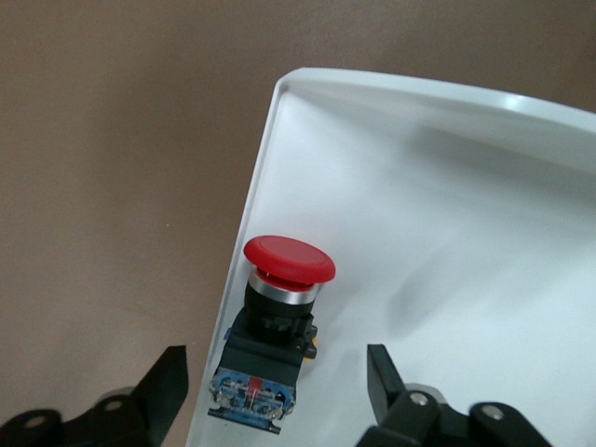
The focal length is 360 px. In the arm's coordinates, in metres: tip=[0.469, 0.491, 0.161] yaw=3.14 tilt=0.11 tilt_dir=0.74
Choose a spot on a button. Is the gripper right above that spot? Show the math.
Button: at (277, 307)
Where the gripper would land: (276, 356)
Error right in the picture ≈ 0.001 m
Error up in the picture ≈ 0.024 m
Picture right, in the arm's axes = (cos(yaw), sin(yaw)) = (cos(3.14), sin(3.14)) = (-1.000, 0.002)
Picture up, in the arm's axes = (-sin(yaw), cos(yaw)) = (-0.002, -1.000)
Move = error right × picture right + error up × picture up = 0.001 × (-1.000, 0.002) + 0.024 × (-0.002, -1.000) = (-0.001, -0.024) m
Goal = tip + move = (0.469, 0.491) + (-0.001, -0.024) = (0.468, 0.467) m
Length of the move = √((-0.001)² + (-0.024)²) = 0.024 m
Lined up (within 0.02 m)? 0.024 ≥ 0.02, so no
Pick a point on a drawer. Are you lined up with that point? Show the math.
Drawer: at (447, 233)
Where the gripper would land: (276, 356)
Error right in the picture ≈ 0.082 m
Error up in the picture ≈ 0.051 m
Picture right, in the arm's axes = (cos(yaw), sin(yaw)) = (cos(3.14), sin(3.14)) = (-1.000, 0.002)
Picture up, in the arm's axes = (-sin(yaw), cos(yaw)) = (-0.002, -1.000)
Move = error right × picture right + error up × picture up = 0.082 × (-1.000, 0.002) + 0.051 × (-0.002, -1.000) = (-0.082, -0.051) m
Goal = tip + move = (0.469, 0.491) + (-0.082, -0.051) = (0.387, 0.440) m
Length of the move = √((-0.082)² + (-0.051)²) = 0.097 m
Lined up (within 0.02 m)? 0.097 ≥ 0.02, so no
